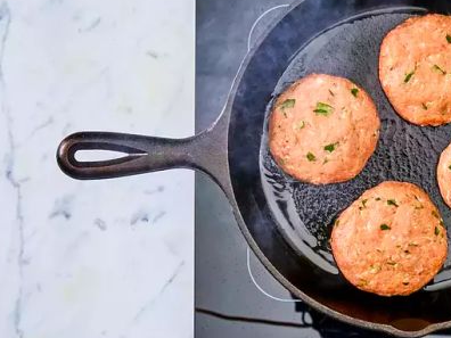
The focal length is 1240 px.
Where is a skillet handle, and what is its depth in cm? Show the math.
Pixel: (131, 154)
Opposite edges: (56, 156), (208, 150)
Apparent size = sqrt((208 - 56)**2 + (156 - 150)**2) = 152 px
Actual size ~ 11.3 cm
Distance = focal length * actual size / apparent size = 1240 * 11.3 / 152 = 92.2 cm
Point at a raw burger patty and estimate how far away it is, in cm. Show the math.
Pixel: (390, 240)
Opposite edges: (344, 274), (434, 206)
Apparent size = sqrt((434 - 344)**2 + (274 - 206)**2) = 113 px
Actual size ~ 9.2 cm
Distance = focal length * actual size / apparent size = 1240 * 9.2 / 113 = 101.0 cm
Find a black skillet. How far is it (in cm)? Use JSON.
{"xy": [400, 147], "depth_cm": 105.0}
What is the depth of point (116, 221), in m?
1.09
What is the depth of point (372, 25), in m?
1.05
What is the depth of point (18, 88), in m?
1.09
